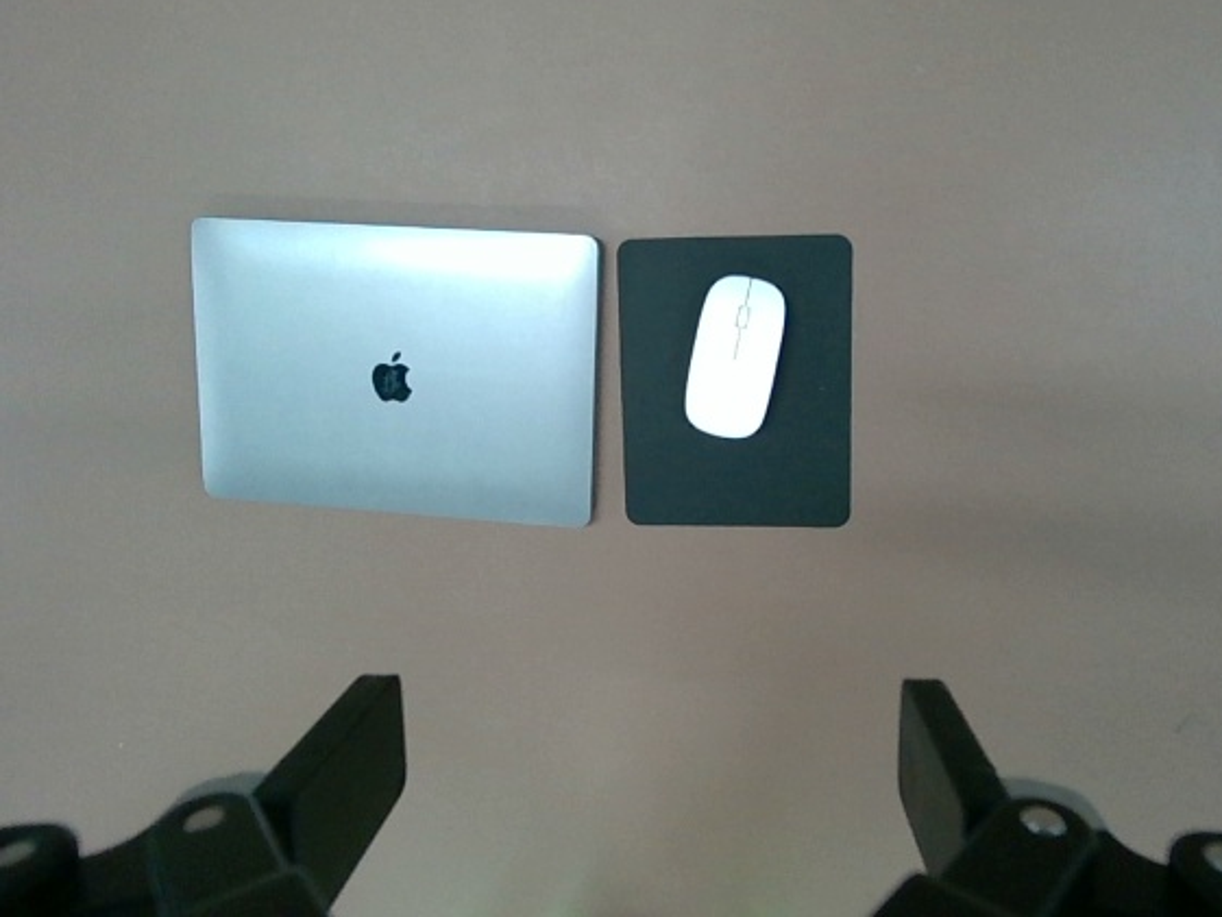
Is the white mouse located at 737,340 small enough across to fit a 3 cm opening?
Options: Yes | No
No
